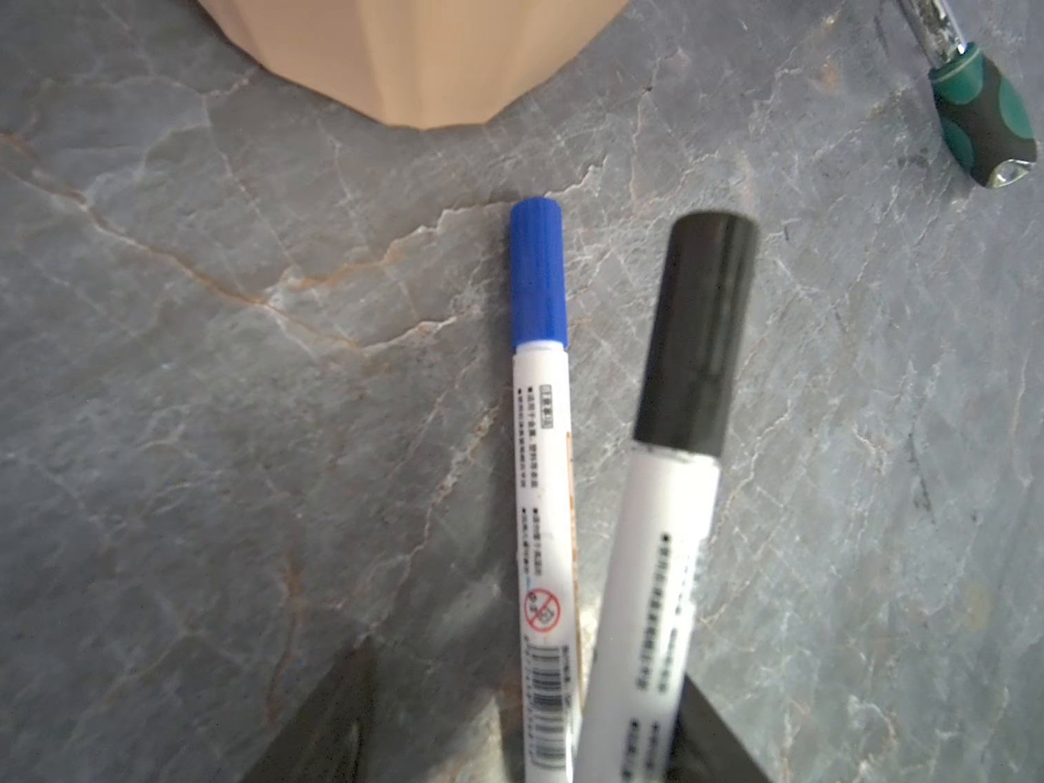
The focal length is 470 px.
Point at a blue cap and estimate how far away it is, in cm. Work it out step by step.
Location: (536, 275)
Edge pixels: (534, 197), (539, 341)
Span in the image = √((539 − 534)² + (341 − 197)²) = 144 px
Actual span ≈ 3.4 cm
Depth = focal length × actual span / span in the image = 470 × 3.4 / 144 = 11.1 cm
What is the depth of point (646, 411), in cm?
6.7
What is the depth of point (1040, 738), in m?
0.20
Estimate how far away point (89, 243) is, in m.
0.09
